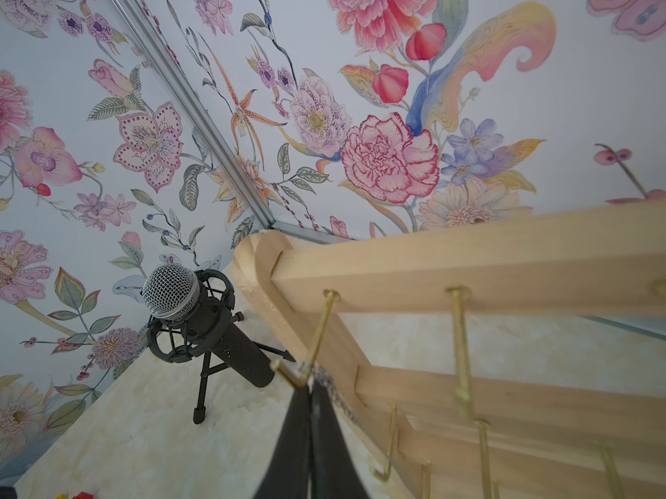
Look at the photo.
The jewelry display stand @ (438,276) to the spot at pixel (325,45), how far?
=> I get 0.330 m.
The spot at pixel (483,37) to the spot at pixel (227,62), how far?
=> I get 0.385 m.
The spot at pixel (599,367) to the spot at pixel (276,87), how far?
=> I get 0.481 m.
